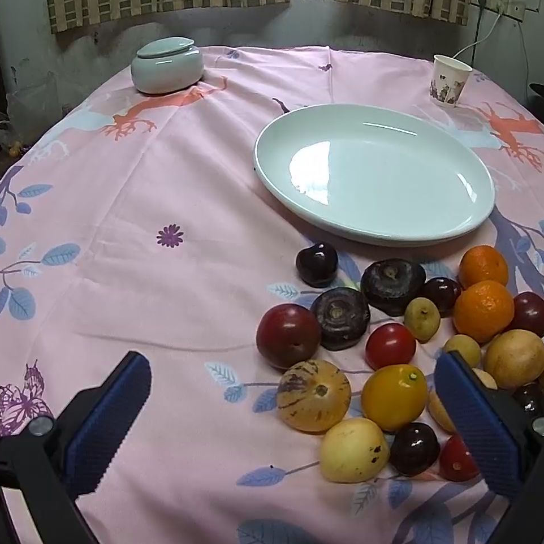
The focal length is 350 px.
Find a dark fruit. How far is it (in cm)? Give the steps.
Location: (340, 309)
Opposite edges: (333, 289), (352, 345)
Size in the image = sqrt((352 - 333)**2 + (345 - 289)**2) = 59 px
Real size ~ 4.1 cm
Depth = focal length * real size / size in the image = 350 * 4.1 / 59 = 24.3 cm
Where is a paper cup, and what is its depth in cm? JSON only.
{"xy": [449, 74], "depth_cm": 48.9}
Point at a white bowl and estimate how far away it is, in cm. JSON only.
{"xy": [170, 64], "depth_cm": 51.0}
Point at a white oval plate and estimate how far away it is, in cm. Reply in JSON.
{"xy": [368, 174], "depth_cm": 36.3}
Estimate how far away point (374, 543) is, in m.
0.126
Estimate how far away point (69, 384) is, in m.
0.190
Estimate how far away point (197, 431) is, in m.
0.182
